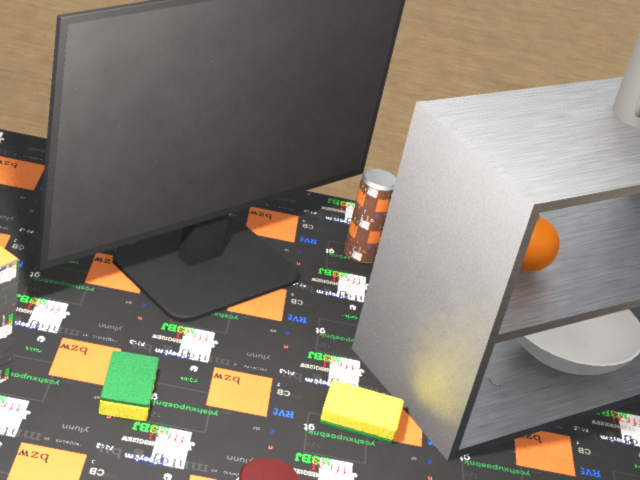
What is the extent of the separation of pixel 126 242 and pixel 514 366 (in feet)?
1.75

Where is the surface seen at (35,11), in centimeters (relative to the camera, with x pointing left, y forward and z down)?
(85.3, 381.4, -68.5)

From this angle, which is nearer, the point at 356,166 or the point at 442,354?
the point at 442,354

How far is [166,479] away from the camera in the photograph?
1.42 m

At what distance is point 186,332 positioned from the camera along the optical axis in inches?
64.36

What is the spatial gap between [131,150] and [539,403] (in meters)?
0.61

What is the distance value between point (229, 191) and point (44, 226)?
0.931ft

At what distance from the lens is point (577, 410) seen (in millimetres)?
1635

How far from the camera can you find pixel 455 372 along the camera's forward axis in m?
1.49

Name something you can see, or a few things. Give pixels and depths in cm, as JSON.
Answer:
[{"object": "sponge", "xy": [128, 385], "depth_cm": 148.9}]

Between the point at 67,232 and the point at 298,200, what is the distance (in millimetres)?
500

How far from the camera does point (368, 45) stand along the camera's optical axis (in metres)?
1.72

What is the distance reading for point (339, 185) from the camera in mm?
3317

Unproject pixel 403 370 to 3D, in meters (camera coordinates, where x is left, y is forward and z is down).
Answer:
(-0.104, 1.578, 0.162)

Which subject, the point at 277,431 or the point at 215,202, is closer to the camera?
the point at 277,431

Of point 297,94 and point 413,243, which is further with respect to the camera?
point 297,94

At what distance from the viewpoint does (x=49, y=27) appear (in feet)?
12.29

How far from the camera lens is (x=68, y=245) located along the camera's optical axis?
60.81 inches
